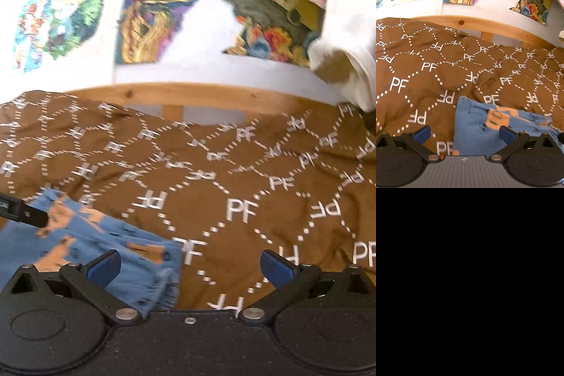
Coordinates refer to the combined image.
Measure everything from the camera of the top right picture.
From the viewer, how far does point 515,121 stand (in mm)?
177

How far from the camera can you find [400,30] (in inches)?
8.62

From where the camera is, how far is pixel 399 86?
166 millimetres

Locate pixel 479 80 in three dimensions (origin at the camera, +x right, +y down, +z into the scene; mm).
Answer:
(23, -32, 251)

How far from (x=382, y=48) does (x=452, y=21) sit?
26.8 centimetres

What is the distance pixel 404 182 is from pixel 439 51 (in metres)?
0.29

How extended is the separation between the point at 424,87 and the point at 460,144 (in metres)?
0.12

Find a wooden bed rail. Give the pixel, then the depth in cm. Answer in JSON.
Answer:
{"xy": [492, 27], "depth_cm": 36.4}

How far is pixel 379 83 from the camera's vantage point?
0.472 feet

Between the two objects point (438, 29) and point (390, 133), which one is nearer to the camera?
point (390, 133)

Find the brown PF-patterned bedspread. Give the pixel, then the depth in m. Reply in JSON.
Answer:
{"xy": [406, 72], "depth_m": 0.180}

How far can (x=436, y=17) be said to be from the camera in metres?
0.31

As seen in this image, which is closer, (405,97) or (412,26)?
(405,97)

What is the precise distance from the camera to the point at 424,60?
21.6 cm

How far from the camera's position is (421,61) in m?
0.21

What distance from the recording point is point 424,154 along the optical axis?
2.25 inches

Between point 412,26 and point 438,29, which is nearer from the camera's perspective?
point 412,26

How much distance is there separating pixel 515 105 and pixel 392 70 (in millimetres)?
261

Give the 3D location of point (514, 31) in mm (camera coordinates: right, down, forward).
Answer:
(190, -268, 373)
